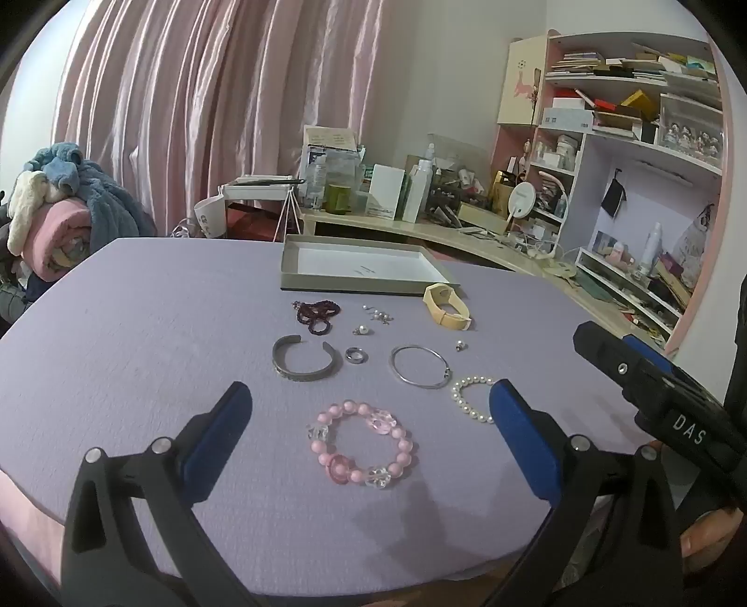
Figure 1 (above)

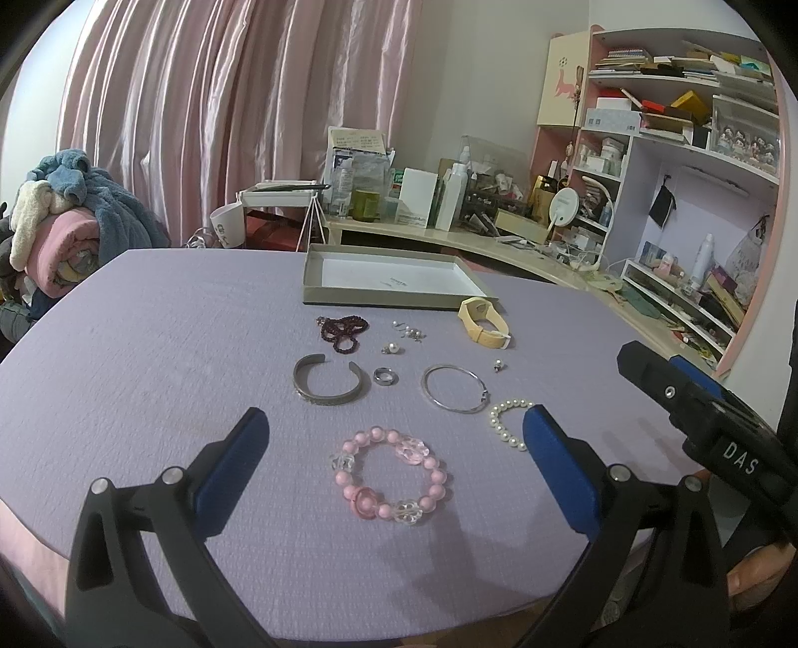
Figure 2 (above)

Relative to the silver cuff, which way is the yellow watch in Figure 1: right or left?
Right.

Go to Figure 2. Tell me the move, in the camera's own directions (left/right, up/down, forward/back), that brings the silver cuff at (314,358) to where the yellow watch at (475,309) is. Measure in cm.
Right by 19.5 centimetres; up by 5.7 centimetres; forward by 12.1 centimetres.

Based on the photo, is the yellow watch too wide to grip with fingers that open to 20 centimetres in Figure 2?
No.

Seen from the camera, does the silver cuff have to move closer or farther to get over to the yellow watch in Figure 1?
Farther.

